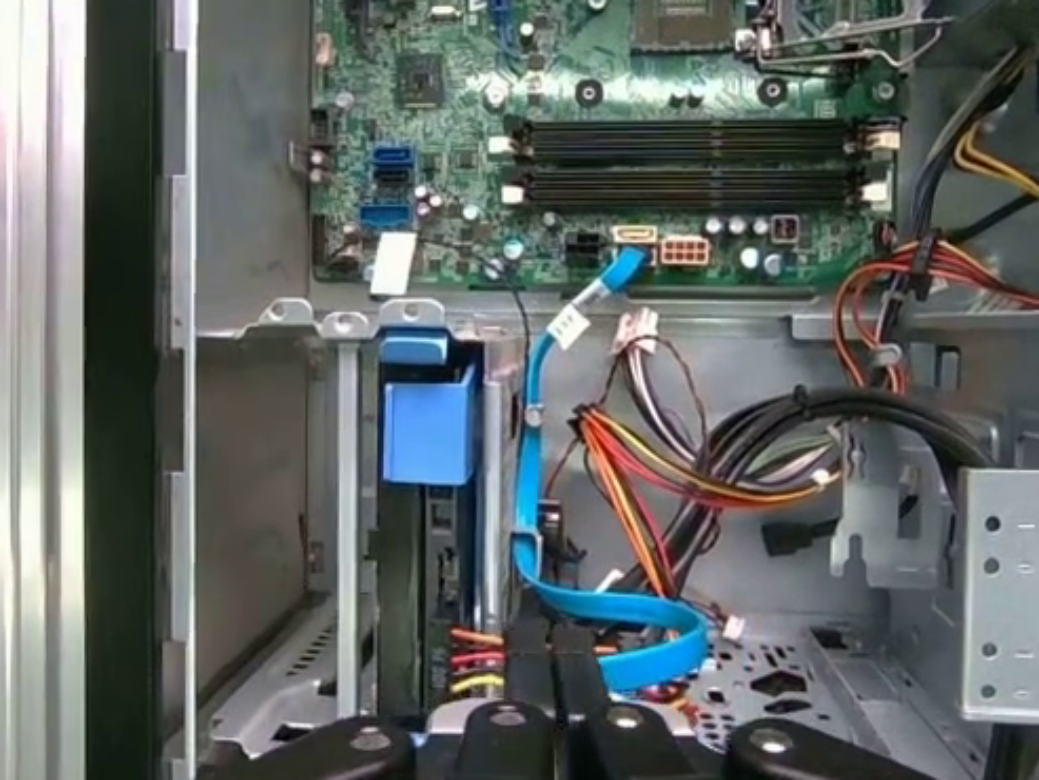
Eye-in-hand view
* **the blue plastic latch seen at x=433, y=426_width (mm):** 24
